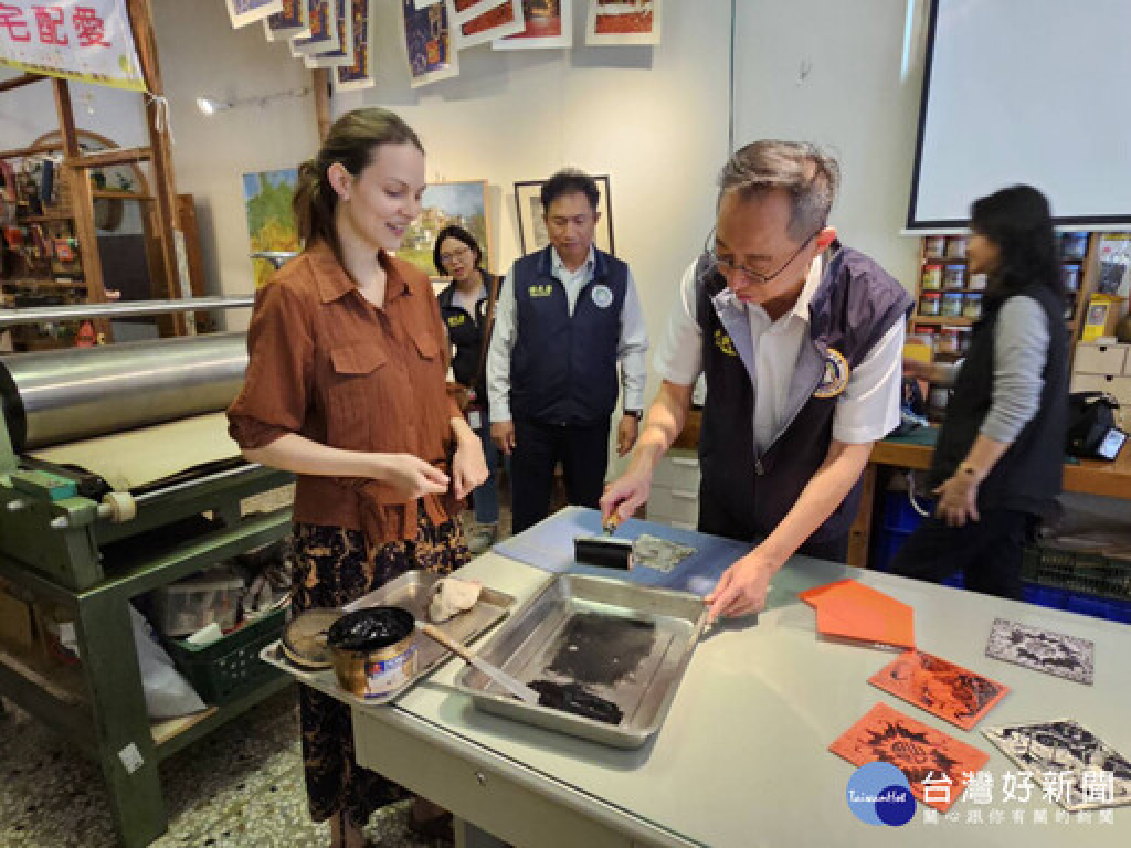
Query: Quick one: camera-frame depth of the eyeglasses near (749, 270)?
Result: About 1.185 m.
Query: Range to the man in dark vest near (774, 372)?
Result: Around 1.337 m.
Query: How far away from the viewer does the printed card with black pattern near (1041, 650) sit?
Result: Estimated at 1.117 m.
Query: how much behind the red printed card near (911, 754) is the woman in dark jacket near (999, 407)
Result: by 0.833 m
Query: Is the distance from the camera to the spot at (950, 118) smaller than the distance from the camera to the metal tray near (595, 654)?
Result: No
